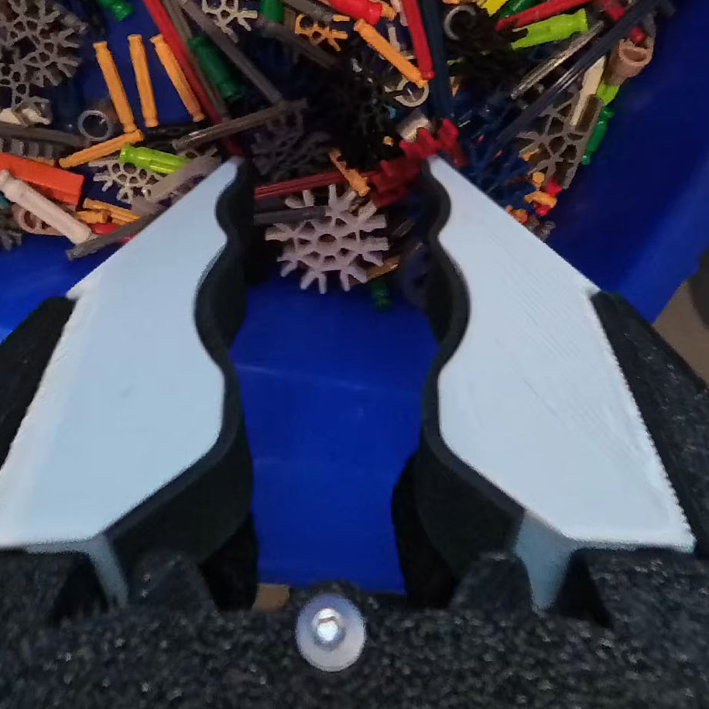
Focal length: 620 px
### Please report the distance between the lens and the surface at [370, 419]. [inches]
6.9 inches

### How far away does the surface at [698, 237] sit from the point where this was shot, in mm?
160 millimeters

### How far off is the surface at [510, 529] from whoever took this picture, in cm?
7.1 centimeters

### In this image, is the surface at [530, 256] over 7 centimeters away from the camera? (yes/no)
Yes

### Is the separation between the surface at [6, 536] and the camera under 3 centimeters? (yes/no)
No

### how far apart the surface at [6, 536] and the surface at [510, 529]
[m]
0.051 meters

